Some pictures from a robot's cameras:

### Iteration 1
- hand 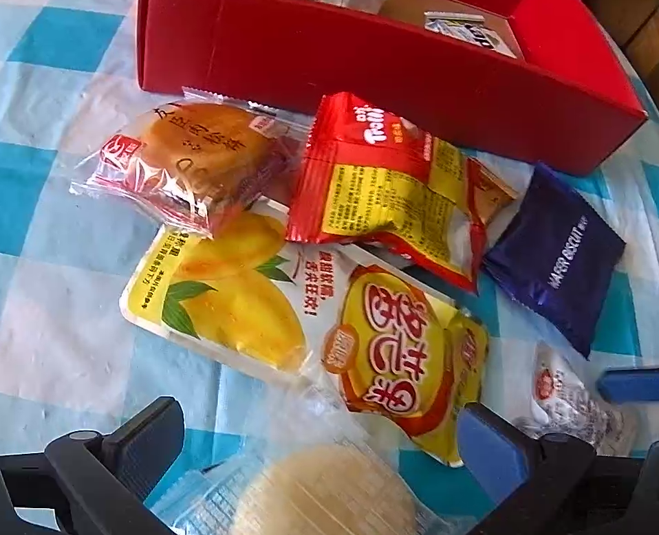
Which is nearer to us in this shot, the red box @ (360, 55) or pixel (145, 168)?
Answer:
Looks like pixel (145, 168).
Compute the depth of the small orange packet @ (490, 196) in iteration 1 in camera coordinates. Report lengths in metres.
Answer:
The small orange packet @ (490, 196) in iteration 1 sits about 0.264 meters away.

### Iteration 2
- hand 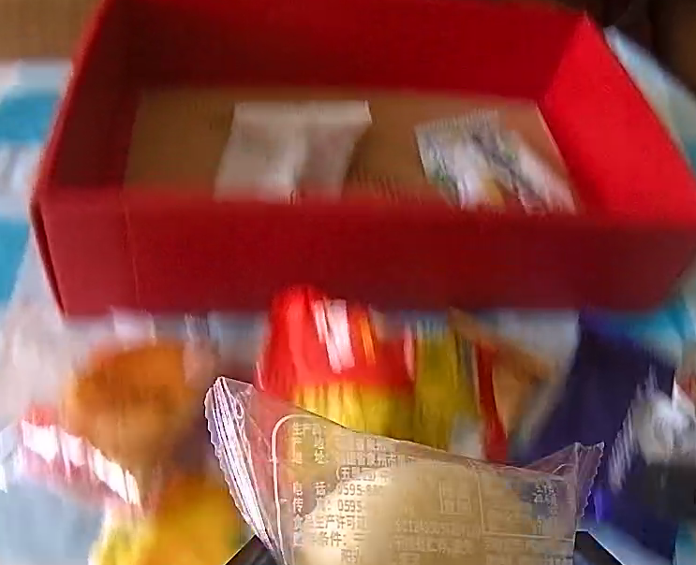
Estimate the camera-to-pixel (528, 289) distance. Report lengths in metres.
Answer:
About 0.300 meters from the camera.
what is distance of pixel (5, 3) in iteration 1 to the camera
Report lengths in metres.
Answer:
That's 0.244 meters.

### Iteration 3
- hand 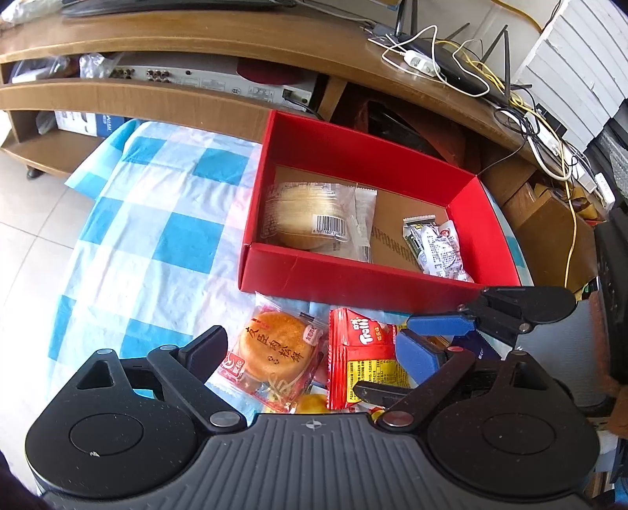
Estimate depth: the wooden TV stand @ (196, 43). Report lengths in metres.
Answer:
Approximately 0.234 meters.
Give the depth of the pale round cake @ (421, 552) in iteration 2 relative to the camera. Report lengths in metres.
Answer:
Its depth is about 0.124 meters.
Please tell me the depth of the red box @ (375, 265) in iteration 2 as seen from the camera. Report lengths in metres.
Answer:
It's roughly 0.279 meters from the lens.
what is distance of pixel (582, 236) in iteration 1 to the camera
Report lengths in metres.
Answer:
Depth: 0.272 meters.
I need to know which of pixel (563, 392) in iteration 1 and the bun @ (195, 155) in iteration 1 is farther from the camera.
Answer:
My answer is pixel (563, 392) in iteration 1.
